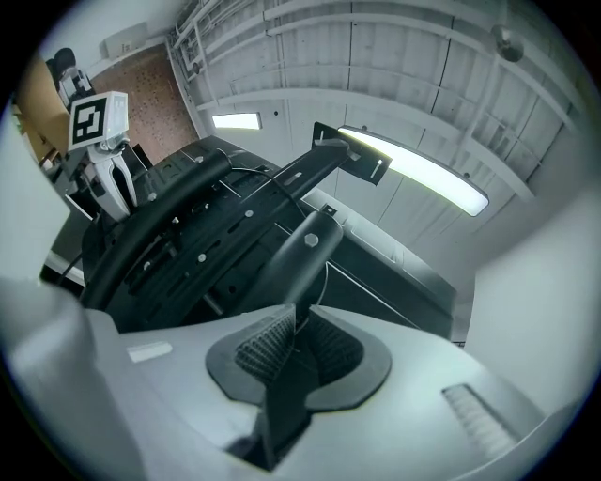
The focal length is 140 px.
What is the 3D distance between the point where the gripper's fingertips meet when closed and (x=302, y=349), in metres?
0.08

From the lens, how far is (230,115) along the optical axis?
1404 millimetres

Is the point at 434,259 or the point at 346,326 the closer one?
the point at 346,326

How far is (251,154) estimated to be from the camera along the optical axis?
0.45 m

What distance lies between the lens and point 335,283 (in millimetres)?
174

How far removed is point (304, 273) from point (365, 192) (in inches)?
68.72

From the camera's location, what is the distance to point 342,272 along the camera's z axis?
0.18 metres

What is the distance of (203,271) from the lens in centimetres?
15.7

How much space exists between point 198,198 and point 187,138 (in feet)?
12.06

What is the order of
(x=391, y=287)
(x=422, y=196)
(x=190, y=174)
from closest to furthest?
(x=190, y=174) → (x=391, y=287) → (x=422, y=196)

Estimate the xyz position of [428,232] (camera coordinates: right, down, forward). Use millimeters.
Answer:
(1517, -58, 1382)

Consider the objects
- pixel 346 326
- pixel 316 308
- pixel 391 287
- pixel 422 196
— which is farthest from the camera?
pixel 422 196

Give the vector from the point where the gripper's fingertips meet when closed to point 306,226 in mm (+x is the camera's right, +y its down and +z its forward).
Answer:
(11, -64, 46)

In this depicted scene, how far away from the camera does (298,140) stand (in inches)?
62.76

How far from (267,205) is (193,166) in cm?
13.5

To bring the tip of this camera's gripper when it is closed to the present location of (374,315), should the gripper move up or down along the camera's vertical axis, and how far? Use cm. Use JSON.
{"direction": "down", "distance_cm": 4.8}

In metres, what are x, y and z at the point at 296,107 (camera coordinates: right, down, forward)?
(-0.077, -1.452, 1.255)

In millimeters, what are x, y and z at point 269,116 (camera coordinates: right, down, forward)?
(-439, -1606, 1512)

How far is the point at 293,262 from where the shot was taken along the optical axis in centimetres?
13.0

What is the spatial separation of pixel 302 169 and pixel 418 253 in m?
2.19

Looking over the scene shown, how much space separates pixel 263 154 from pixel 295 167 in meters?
2.38

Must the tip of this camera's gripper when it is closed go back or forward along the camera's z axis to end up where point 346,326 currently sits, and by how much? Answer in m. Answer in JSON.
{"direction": "back", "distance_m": 0.040}

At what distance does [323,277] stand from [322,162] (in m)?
0.23

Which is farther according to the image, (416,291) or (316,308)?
(416,291)

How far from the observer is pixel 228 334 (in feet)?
0.18

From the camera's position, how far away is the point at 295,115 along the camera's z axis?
52.53 inches

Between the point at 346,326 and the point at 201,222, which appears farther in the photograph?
the point at 201,222
